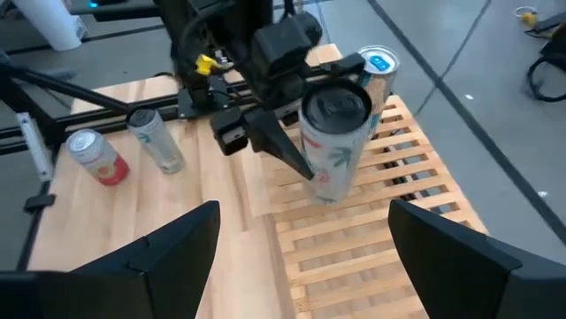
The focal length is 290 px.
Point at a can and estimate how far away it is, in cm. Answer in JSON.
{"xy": [93, 151], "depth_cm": 53.9}
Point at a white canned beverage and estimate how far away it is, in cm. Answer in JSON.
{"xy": [334, 112], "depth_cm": 24.5}
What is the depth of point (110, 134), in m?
0.710
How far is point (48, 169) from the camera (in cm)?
64.5
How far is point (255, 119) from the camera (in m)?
0.286
